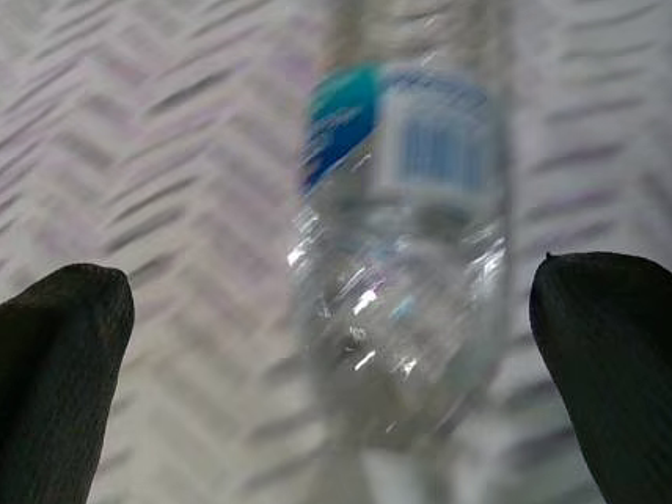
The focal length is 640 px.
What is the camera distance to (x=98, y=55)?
277 mm

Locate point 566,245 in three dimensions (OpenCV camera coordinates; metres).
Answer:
(0.076, -0.002, 0.218)

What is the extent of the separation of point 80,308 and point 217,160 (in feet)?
0.558

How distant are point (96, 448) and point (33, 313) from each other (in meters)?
0.023

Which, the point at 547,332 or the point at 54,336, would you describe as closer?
the point at 54,336

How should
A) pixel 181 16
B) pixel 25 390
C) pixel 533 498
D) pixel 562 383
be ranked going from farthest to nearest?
pixel 181 16, pixel 533 498, pixel 562 383, pixel 25 390

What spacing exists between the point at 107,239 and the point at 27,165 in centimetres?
5.8

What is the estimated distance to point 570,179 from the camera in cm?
22.7

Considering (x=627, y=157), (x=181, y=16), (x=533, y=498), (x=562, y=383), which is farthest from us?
(x=181, y=16)

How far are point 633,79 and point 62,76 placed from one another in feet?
0.776

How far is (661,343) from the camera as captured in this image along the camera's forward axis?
74mm

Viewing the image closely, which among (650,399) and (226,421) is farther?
(226,421)

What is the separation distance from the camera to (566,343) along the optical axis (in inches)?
3.70

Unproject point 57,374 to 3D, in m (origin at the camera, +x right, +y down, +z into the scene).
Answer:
(-0.031, 0.014, 0.070)

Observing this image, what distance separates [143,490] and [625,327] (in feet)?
0.567

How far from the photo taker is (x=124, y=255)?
0.777ft

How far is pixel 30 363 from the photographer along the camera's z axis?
67 mm

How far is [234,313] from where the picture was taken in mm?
218

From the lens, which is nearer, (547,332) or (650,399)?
(650,399)

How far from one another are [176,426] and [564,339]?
150 mm

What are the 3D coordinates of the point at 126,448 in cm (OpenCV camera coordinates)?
(-7.0, 6.6, 21.0)

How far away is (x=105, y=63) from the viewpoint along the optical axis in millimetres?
274

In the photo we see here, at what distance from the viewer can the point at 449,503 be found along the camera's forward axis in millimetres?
193
